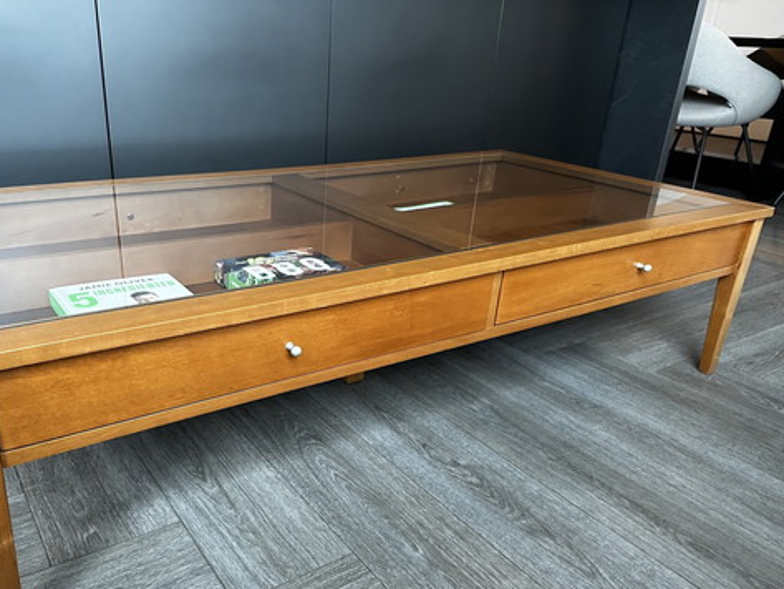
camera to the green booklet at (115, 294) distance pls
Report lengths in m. Somewhere near 1.321 meters.
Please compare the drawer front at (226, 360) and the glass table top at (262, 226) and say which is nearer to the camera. The drawer front is in front.
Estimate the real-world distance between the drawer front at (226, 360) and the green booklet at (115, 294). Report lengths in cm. About 18.9 centimeters, straight-line.
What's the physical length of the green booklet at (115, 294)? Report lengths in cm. It measures roughly 20.3 centimeters.
